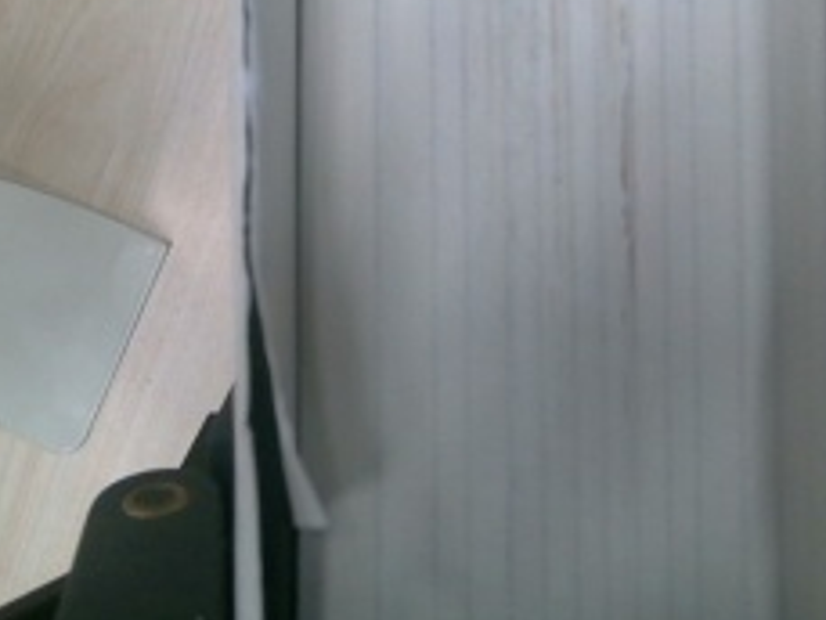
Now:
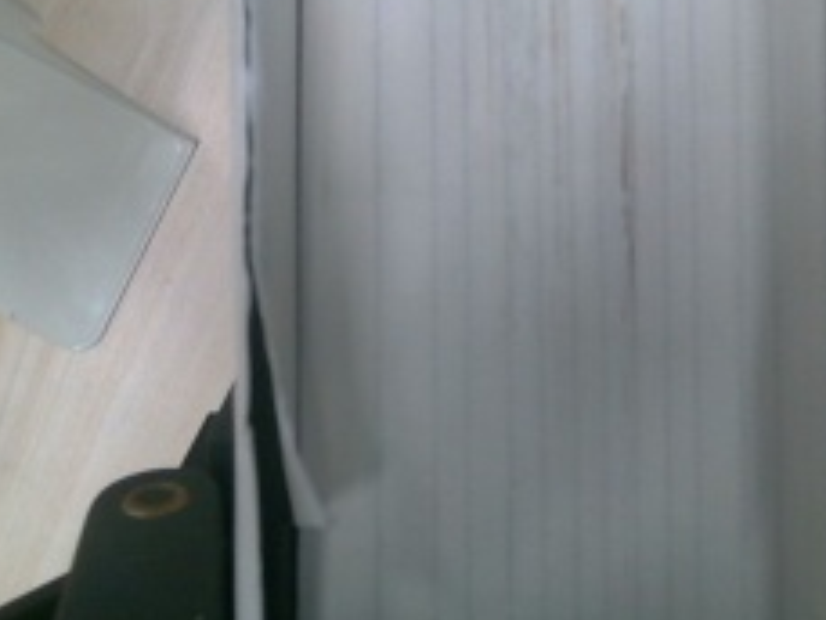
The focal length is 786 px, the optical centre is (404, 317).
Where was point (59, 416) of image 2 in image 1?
[47, 520]
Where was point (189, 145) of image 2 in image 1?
[161, 248]
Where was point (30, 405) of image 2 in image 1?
[19, 510]
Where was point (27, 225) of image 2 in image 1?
[7, 334]
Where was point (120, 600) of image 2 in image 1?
on the gripper
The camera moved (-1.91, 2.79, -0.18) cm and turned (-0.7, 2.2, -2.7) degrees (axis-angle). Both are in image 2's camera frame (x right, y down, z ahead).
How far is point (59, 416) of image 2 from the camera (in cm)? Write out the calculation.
In image 1: (47, 520)
Lens distortion: small
Without the rotation = (47, 520) rotated by (0.7, -2.2, 2.7) degrees = (2, 495)
Disparity in y = 495 − 416 = 79 px
Pixels from centre = 495 − 317 = 178 px
Depth = (focal length × move down − pixels from centre × move ahead) / disparity = (786 × 2.79 − 178 × (-0.18)) / 79 = (2192.94 − (-32.04)) / 79 = 2224.98 / 79 = 28.2 cm
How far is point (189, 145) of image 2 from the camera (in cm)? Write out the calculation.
In image 1: (161, 248)
Lens distortion: small
Without the rotation = (161, 248) rotated by (0.7, -2.2, 2.7) degrees = (131, 225)
Disparity in y = 225 − 145 = 80 px
Pixels from centre = 225 − 317 = -92 px
Depth = (focal length × move down − pixels from centre × move ahead) / disparity = (786 × 2.79 − (-92) × (-0.18)) / 80 = (2192.94 − 16.56) / 80 = 2176.38 / 80 = 27.2 cm
